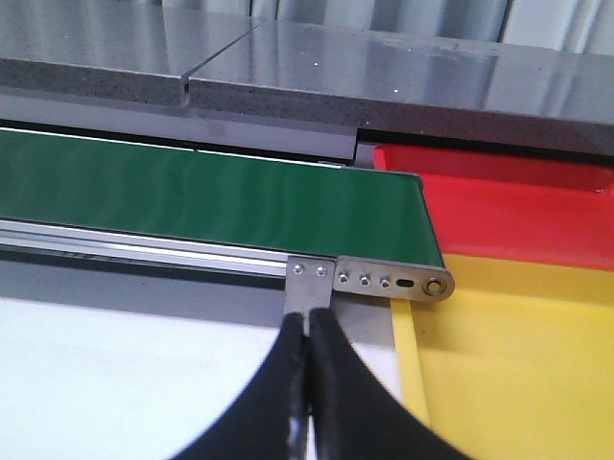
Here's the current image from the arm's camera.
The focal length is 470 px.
Check: the surface at (277,138) nearer than 1000 mm to camera? Reply YES or NO.
YES
Is the surface at (217,126) or the surface at (60,199) the nearer one?
the surface at (60,199)
how far away is the surface at (39,125) from the camera in this shot
Give it in mm.
653 mm
